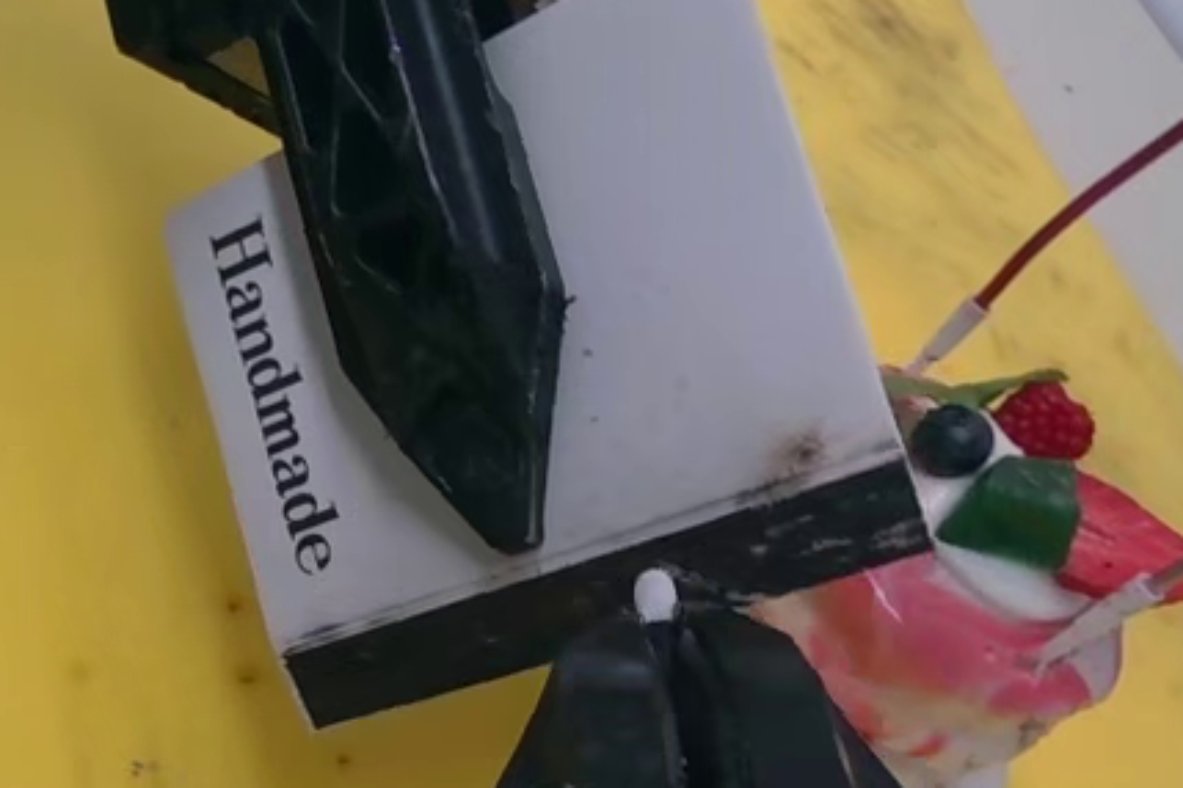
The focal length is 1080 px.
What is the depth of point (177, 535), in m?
0.211
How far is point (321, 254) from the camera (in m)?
0.126
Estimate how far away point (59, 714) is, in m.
0.186
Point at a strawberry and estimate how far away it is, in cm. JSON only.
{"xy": [1043, 420], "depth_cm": 20.5}
